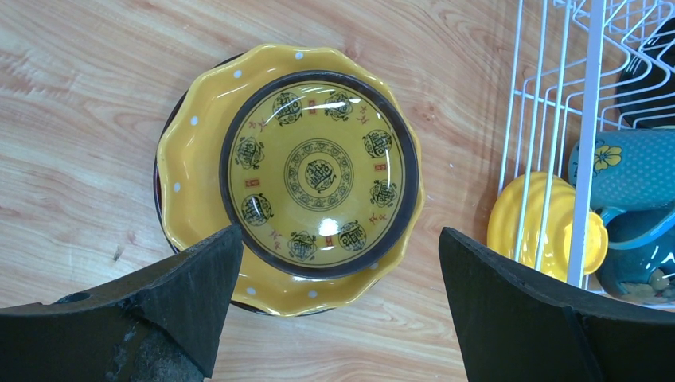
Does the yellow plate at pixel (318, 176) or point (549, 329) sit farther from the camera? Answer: The yellow plate at pixel (318, 176) is the more distant one.
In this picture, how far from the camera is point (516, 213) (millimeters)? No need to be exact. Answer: Roughly 303 mm from the viewpoint.
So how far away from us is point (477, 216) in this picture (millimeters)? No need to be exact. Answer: The depth is 348 mm.
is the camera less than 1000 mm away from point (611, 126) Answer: Yep
